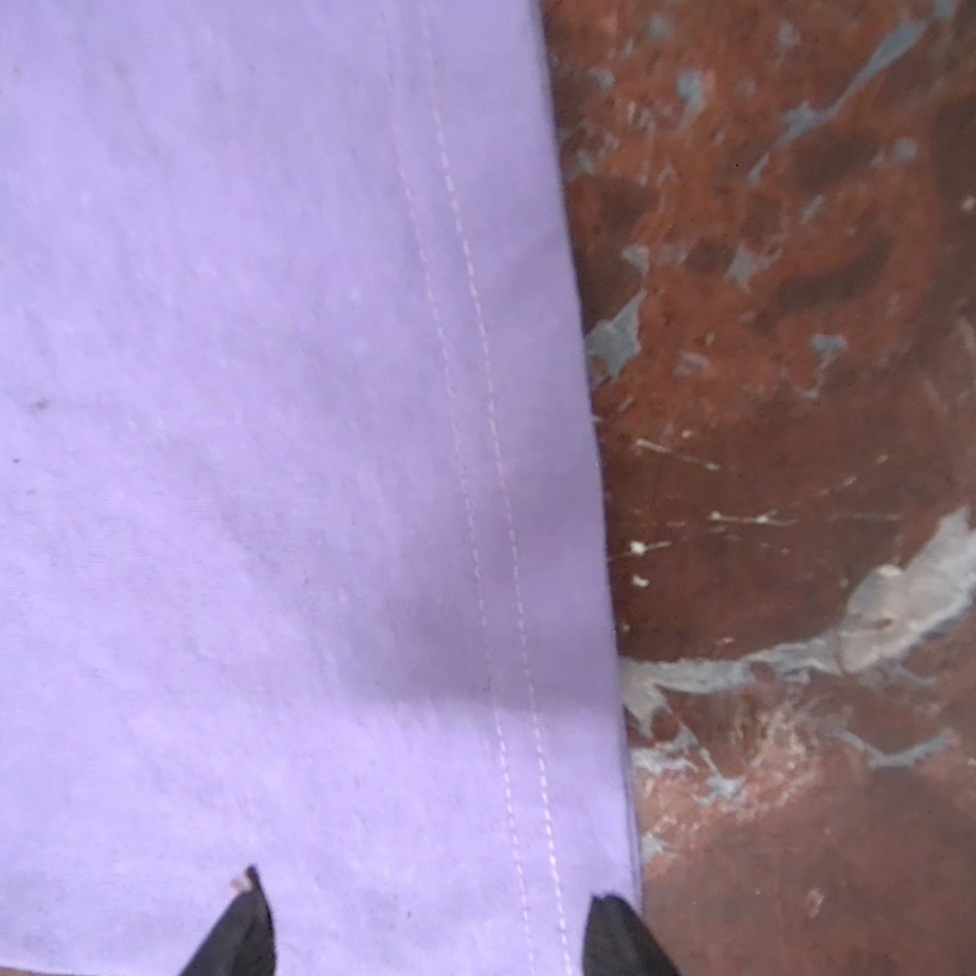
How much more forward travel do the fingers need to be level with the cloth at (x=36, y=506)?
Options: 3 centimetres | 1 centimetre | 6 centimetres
6 centimetres
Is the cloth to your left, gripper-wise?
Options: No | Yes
Yes
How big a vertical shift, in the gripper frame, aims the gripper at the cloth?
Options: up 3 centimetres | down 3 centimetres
up 3 centimetres
